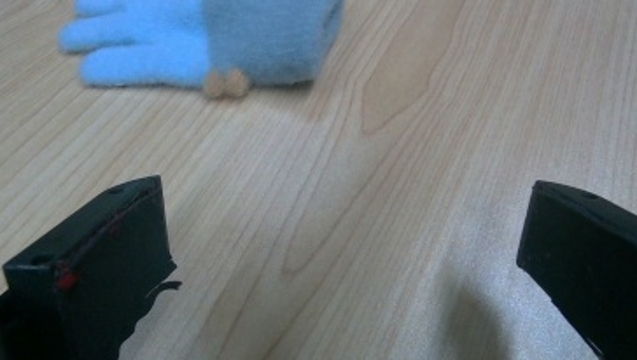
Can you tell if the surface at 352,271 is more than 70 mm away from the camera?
yes

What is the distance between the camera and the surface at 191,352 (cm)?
10.4

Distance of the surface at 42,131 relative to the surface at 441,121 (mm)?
157

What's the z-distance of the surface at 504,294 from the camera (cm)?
11.0

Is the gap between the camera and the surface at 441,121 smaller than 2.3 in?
no

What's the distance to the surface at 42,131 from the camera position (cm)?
14.9

